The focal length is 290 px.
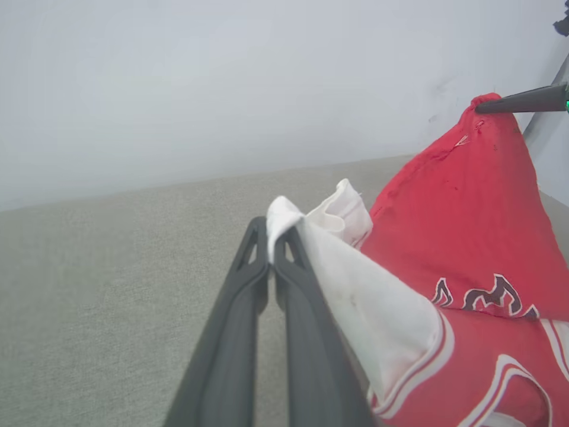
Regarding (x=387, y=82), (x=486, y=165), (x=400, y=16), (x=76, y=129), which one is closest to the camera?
(x=486, y=165)

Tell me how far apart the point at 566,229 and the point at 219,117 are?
0.683 meters

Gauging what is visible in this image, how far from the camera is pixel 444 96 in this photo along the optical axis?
0.818 meters

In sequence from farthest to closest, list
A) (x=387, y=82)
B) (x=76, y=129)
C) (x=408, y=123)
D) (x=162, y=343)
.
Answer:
(x=408, y=123), (x=387, y=82), (x=76, y=129), (x=162, y=343)

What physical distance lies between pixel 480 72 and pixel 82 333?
1072mm

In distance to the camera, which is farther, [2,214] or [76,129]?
[76,129]

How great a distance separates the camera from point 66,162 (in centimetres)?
56.8

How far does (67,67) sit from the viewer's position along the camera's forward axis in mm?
479

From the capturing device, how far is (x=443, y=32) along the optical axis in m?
0.694

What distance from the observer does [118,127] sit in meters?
0.564

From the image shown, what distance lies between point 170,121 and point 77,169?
21.5 centimetres

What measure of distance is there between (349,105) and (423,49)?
0.762 ft

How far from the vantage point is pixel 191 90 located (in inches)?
22.54

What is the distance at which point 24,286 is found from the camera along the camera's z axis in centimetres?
30.6

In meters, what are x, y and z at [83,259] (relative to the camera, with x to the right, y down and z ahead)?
(-0.238, 0.055, 0.341)

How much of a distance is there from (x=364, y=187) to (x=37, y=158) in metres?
0.626

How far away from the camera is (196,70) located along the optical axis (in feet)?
1.819

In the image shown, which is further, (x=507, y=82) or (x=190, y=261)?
(x=507, y=82)

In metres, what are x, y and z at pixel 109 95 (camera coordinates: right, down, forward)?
(-0.327, -0.220, 0.527)

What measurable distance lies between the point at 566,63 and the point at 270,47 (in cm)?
103.4

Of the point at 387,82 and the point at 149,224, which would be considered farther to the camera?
the point at 387,82

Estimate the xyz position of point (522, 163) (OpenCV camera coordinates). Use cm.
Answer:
(25.6, -5.3, 30.4)

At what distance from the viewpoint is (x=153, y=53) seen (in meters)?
0.512
